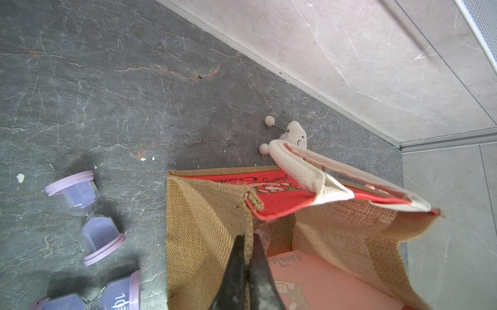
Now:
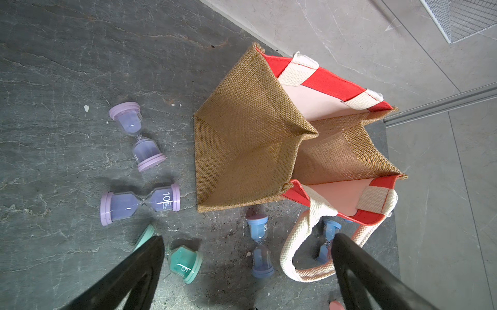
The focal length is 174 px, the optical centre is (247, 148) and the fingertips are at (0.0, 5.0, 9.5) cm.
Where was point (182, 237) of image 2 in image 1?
out of view
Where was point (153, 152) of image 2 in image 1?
[108, 237]
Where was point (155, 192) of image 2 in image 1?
[107, 289]
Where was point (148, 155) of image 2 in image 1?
[100, 244]
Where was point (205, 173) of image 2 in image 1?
[176, 263]
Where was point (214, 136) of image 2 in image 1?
[187, 215]
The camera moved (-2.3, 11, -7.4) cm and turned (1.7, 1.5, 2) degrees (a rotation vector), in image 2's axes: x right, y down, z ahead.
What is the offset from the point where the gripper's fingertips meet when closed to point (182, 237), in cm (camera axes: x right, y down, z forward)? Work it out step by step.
Match in image 1: out of view, so can't triangulate
Estimated depth ~ 30.7 cm
Right of the camera ~ -11.6 cm
Down from the camera ~ 14.8 cm
From the fingertips = (right, down, depth) - fingertips = (-11.6, 14.8, 30.7) - (0.0, 5.0, 9.5) = (-11.6, 9.8, 21.2) cm
Between the fingers? no
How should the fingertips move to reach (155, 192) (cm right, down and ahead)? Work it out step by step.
Match in image 1: (107, 289)
Lens distortion: small
Corrected for the turn = (107, 289) rotated by (-1.7, -1.5, -2) degrees = (101, 306)
Parallax in y = 306 - 192 = 114 px
Pixels from centre = 306 - 148 = 158 px
Depth = (focal length * move down - pixels from centre * move ahead) / parallax = (174 * 11 - 158 * (-7.4)) / 114 = (1914 - (-1169.2)) / 114 = 3083.2 / 114 = 27.0 cm
Right of the camera ~ -14.4 cm
Down from the camera ~ 6.4 cm
From the fingertips = (right, down, depth) - fingertips = (-14.4, 6.4, 27.0) - (0.0, 5.0, 9.5) = (-14.4, 1.4, 17.5) cm
Between the fingers? no
